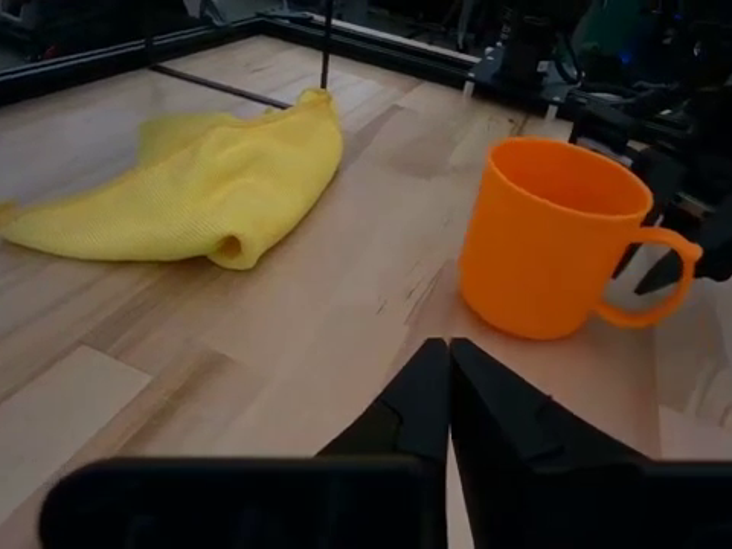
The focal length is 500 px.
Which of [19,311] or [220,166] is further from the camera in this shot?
[220,166]

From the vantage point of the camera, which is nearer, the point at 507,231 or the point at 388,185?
the point at 507,231

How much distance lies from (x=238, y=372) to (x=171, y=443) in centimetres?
4.4

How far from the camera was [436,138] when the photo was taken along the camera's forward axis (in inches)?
19.81

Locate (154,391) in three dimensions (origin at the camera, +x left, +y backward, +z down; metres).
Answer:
(0.095, -0.230, 0.053)

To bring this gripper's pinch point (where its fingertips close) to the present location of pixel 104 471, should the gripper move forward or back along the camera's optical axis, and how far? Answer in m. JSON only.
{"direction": "back", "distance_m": 0.073}

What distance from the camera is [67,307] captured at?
0.264 metres

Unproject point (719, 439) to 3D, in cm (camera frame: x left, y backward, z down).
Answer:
(-18.4, -24.0, 8.6)

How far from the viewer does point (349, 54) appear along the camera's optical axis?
2.247 ft

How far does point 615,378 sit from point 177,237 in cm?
25.5

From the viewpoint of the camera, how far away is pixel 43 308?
10.27 inches

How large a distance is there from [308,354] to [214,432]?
0.060m

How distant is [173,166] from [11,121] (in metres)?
0.197

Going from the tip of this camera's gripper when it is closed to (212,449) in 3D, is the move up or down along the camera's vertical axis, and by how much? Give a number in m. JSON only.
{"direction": "down", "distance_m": 0.052}

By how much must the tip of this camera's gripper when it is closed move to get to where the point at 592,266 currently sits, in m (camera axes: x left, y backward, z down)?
(-0.096, -0.133, -0.025)

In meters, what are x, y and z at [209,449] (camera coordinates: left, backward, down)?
(0.065, -0.210, 0.073)

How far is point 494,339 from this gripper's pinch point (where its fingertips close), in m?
0.181

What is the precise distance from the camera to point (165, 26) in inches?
24.40

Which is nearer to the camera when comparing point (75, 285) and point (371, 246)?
point (75, 285)

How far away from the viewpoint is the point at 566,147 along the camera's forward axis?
277mm

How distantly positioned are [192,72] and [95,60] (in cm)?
9.4

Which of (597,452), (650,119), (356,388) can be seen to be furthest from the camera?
(650,119)

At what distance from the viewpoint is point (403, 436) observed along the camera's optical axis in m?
0.063

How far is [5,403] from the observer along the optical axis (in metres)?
0.217

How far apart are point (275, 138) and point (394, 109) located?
0.220 meters

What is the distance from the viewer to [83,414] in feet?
0.710

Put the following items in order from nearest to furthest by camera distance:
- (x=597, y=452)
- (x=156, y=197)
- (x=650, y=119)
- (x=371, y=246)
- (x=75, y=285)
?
1. (x=597, y=452)
2. (x=75, y=285)
3. (x=156, y=197)
4. (x=371, y=246)
5. (x=650, y=119)
